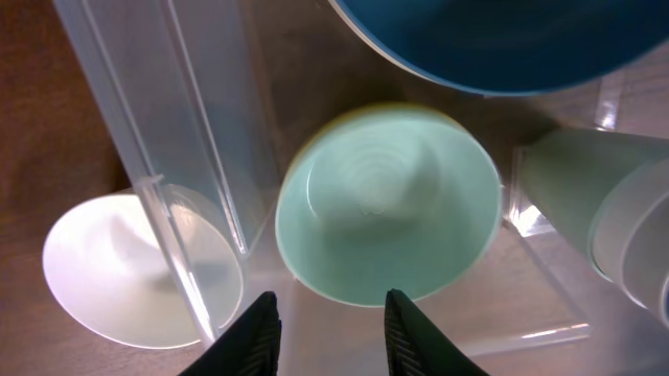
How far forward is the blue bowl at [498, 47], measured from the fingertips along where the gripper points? Close to 4.8 in.
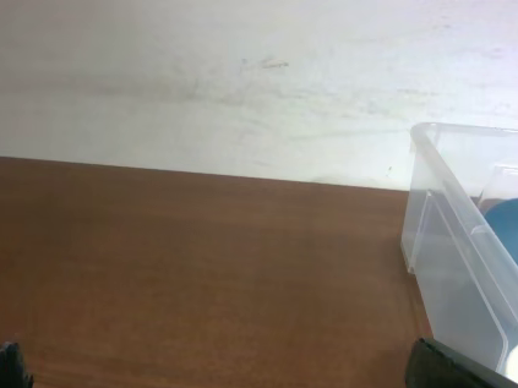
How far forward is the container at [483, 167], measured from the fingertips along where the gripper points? Close to 13.3 in.
